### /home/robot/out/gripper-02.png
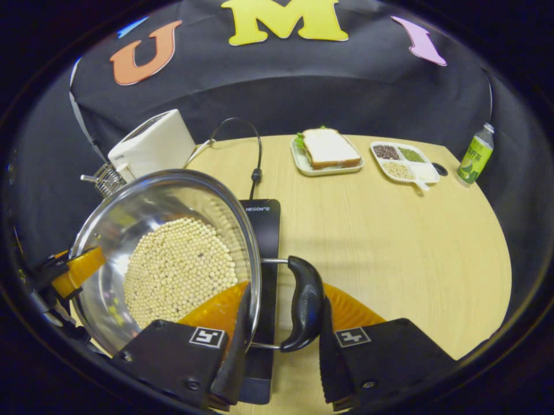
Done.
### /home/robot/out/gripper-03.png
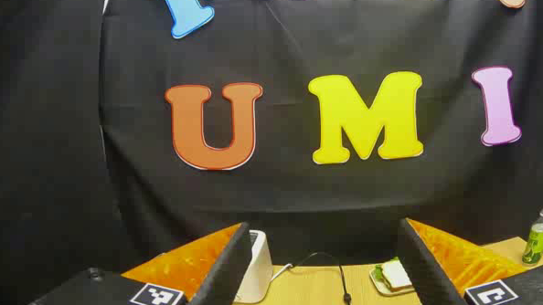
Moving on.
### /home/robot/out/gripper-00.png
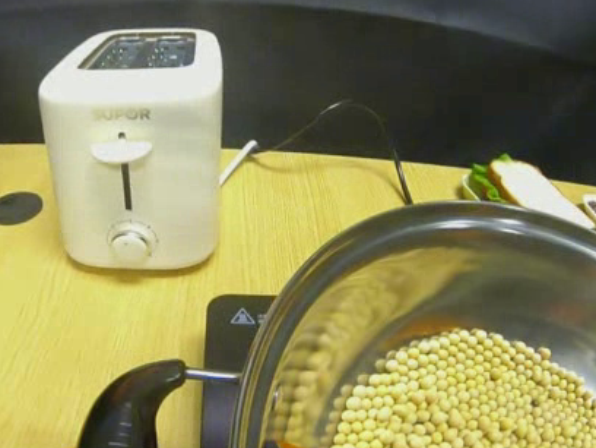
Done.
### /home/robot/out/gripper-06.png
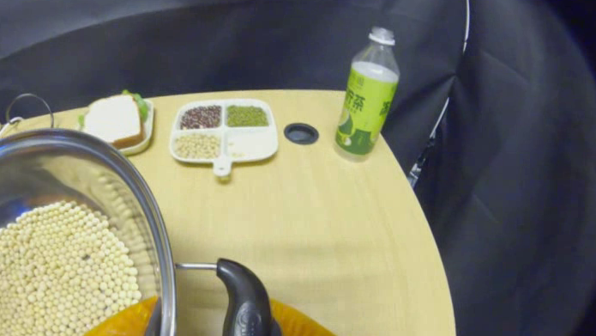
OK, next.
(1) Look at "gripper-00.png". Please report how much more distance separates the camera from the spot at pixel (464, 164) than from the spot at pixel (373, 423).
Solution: It's 50.0cm farther away.
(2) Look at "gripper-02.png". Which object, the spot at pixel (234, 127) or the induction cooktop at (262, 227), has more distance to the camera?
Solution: the spot at pixel (234, 127)
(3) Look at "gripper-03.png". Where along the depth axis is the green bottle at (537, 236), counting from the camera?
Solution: 47.6cm.
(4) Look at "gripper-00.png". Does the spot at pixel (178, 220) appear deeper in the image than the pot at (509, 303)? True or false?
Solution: true
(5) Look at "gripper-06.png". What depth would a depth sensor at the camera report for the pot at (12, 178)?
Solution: About 13.9cm.
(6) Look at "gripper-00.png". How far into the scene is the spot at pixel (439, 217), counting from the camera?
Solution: It's roughly 20.4cm from the lens.
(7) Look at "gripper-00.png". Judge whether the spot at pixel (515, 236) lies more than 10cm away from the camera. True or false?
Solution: true
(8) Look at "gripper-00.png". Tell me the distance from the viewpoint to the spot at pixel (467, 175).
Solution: That's 52.1cm.
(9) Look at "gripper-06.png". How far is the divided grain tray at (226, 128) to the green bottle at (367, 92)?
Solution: I'd say 22.5cm.
